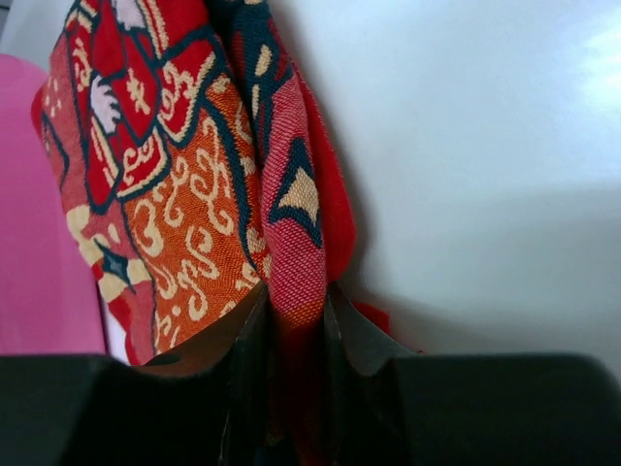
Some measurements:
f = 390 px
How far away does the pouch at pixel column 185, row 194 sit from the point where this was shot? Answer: 153 mm.
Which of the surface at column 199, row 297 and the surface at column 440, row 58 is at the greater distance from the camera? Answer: The surface at column 199, row 297.
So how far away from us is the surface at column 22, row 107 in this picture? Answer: 336 mm.
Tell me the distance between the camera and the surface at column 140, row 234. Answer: 181 mm.
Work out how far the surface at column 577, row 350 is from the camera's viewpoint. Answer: 96 mm.
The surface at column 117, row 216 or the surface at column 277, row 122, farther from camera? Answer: The surface at column 117, row 216.
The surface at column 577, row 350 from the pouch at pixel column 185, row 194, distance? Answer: 139 mm.
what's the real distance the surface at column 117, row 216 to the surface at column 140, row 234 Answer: 22 mm.
